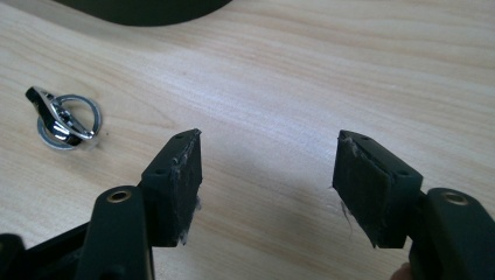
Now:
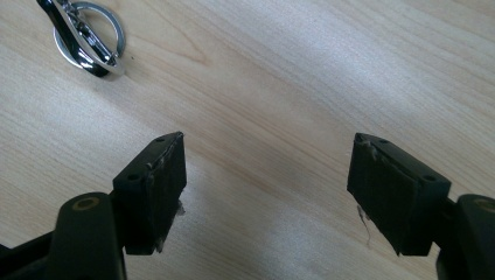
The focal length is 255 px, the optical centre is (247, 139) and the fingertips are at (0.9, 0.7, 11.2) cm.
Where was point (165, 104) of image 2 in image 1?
[137, 170]
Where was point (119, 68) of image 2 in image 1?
[94, 140]
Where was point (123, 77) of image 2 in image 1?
[97, 151]
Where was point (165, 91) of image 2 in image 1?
[137, 158]
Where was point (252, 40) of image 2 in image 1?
[214, 102]
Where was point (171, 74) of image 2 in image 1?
[142, 141]
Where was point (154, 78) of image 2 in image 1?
[127, 148]
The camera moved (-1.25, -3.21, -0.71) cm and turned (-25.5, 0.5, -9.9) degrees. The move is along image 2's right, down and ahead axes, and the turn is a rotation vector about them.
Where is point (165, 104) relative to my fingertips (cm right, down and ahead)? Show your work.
Same point in image 1: (137, 170)
Lens distortion: small
Without the rotation = (137, 170) rotated by (25.5, -0.5, 9.9) degrees = (133, 32)
Shift in y = 32 − 104 = -72 px
Pixels from centre = 32 − 139 = -107 px
Depth = (focal length × move down − pixels from centre × move ahead) / shift = (255 × (-3.21) − (-107) × (-0.71)) / (-72) = (-818.55 − 75.97) / (-72) = -894.52 / (-72) = 12.4 cm
Right of the camera = (x − centre x) × depth / focal length = (165 − 247) × 12.4 / 255 = -4.0 cm
Down from the camera = (y − centre y) × depth / focal length = (104 − 139) × 12.4 / 255 = -1.7 cm
From the fingertips = (right, down, depth) − fingertips = (-4.0, -1.7, 12.4) − (0.9, 0.7, 11.2) = (-4.9, -2.4, 1.2) cm
Between the fingers? no
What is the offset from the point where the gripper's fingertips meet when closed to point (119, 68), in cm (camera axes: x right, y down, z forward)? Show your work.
Same point in image 1: (94, 140)
Lens distortion: small
Without the rotation = (94, 140) rotated by (25.5, -0.5, 9.9) degrees = (83, -13)
Shift in y = -13 − 68 = -81 px
Pixels from centre = -13 − 139 = -152 px
Depth = (focal length × move down − pixels from centre × move ahead) / shift = (255 × (-3.21) − (-152) × (-0.71)) / (-81) = (-818.55 − 107.92) / (-81) = -926.47 / (-81) = 11.4 cm
Right of the camera = (x − centre x) × depth / focal length = (119 − 247) × 11.4 / 255 = -5.7 cm
Down from the camera = (y − centre y) × depth / focal length = (68 − 139) × 11.4 / 255 = -3.2 cm
From the fingertips = (right, down, depth) − fingertips = (-5.7, -3.2, 11.4) − (0.9, 0.7, 11.2) = (-6.6, -3.9, 0.2) cm
Between the fingers? no
